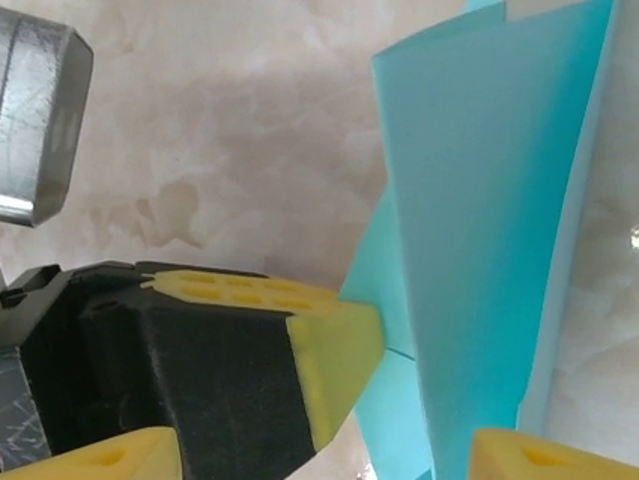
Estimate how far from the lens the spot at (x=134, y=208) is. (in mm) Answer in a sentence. Along the camera's viewing axis, the spot at (x=134, y=208) is 251 mm out.
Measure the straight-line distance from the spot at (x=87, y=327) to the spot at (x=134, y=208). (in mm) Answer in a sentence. A string stretched from the spot at (x=87, y=327) to the spot at (x=134, y=208) would measure 128 mm.
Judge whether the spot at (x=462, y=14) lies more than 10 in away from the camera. No.
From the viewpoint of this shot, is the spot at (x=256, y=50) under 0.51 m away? Yes.
